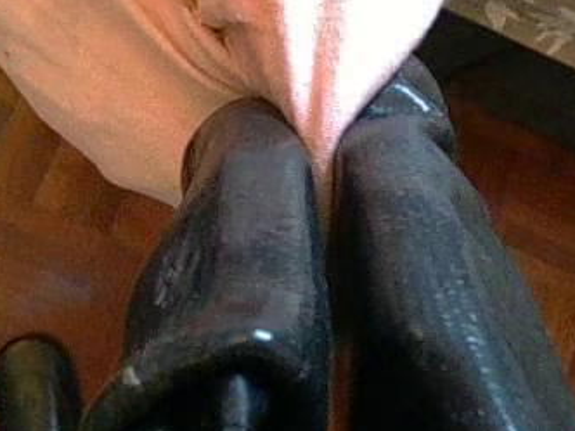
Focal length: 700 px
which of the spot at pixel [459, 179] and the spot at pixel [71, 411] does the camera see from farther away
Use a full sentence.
Looking at the spot at pixel [459, 179] and the spot at pixel [71, 411], the one further back is the spot at pixel [71, 411].
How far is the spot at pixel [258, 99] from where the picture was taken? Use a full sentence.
The z-distance from the camera to the spot at pixel [258, 99] is 8.0 centimetres.
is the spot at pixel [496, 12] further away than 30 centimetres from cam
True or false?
true
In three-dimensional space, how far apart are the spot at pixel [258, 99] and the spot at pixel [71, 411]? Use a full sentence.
From the spot at pixel [258, 99] to the spot at pixel [71, 411] it is 59.4 centimetres.
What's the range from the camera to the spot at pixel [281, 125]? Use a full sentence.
By my estimate, the spot at pixel [281, 125] is 7.2 centimetres from the camera.
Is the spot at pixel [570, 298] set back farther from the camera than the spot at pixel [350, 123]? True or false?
true
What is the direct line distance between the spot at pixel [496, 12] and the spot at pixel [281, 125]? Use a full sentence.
As the crow flies, the spot at pixel [496, 12] to the spot at pixel [281, 125] is 51.0 centimetres.
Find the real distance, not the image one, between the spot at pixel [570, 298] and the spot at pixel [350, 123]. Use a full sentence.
The distance from the spot at pixel [570, 298] to the spot at pixel [350, 123] is 85.0 centimetres.
